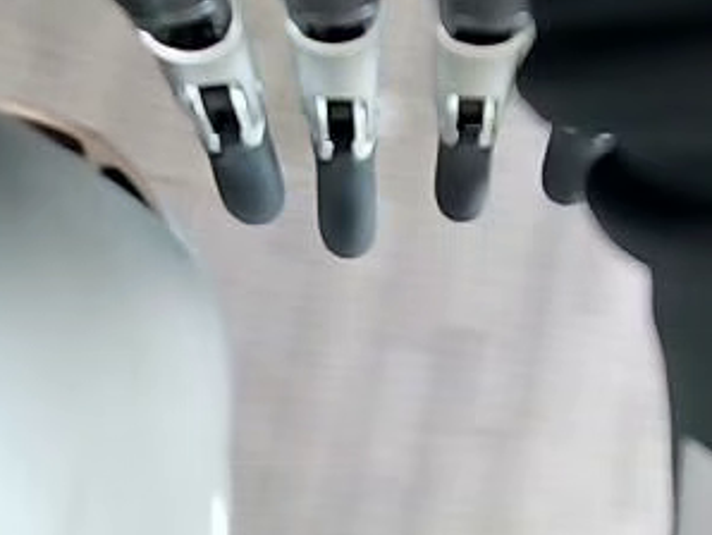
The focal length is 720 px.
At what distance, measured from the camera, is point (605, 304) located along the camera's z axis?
80.1 cm

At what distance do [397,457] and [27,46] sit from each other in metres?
0.438

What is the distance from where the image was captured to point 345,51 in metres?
0.180

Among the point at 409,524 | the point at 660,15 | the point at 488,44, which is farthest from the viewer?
the point at 409,524

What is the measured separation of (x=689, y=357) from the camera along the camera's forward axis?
0.077 meters

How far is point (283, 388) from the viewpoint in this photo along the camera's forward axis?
0.615 meters

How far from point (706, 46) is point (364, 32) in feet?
0.422

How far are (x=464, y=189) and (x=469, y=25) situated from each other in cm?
4.0

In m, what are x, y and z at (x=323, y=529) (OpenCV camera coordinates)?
(-0.028, 0.229, 0.612)

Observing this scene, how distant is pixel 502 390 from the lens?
71.8 cm

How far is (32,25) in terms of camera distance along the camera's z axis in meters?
0.576

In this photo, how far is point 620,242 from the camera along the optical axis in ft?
0.249

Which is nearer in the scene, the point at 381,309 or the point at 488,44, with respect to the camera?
the point at 488,44

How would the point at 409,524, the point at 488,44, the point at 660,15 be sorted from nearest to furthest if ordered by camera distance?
the point at 660,15
the point at 488,44
the point at 409,524

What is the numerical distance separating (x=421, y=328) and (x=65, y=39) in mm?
370

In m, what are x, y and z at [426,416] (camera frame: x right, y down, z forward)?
(0.068, 0.143, 0.674)

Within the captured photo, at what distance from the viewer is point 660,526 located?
791mm

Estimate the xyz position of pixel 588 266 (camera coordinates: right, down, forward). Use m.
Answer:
(0.263, -0.002, 0.797)

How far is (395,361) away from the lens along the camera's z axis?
2.192 ft

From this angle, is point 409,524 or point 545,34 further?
point 409,524

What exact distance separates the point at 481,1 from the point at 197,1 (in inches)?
2.01

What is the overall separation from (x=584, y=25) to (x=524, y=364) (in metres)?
0.699

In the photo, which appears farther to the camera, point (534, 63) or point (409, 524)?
point (409, 524)
